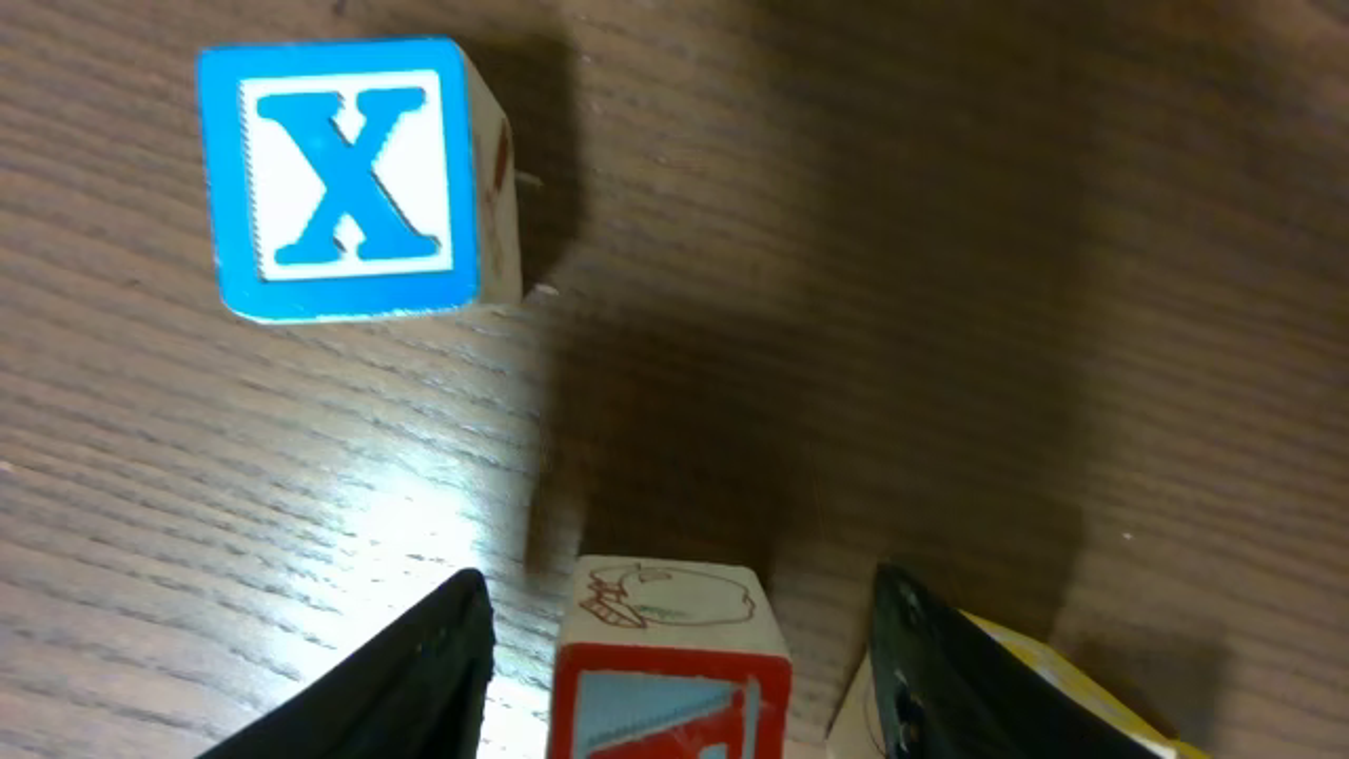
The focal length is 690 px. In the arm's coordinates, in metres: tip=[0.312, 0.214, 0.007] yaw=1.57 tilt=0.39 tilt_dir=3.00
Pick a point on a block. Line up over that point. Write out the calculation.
Block: pixel (359, 144)
Going straight down, the gripper lands at: (666, 628)
Offset right in the image ~ -0.036 m
Offset up in the image ~ 0.061 m
Image right, in the arm's axes = (cos(yaw), sin(yaw)) = (cos(1.57), sin(1.57)) = (0.001, 1.000)
Image up, in the arm's axes = (-sin(yaw), cos(yaw)) = (-1.000, 0.001)
Move = offset right * image right + offset up * image up = -0.036 * (0.001, 1.000) + 0.061 * (-1.000, 0.001) = (-0.061, -0.036) m
New position = tip + move = (0.312, 0.214) + (-0.061, -0.036) = (0.251, 0.178) m
Distance to move = sqrt((-0.061)**2 + (-0.036)**2) = 0.071 m
Lined up before the move (within 0.02 m)? 0.071 >= 0.02, so no
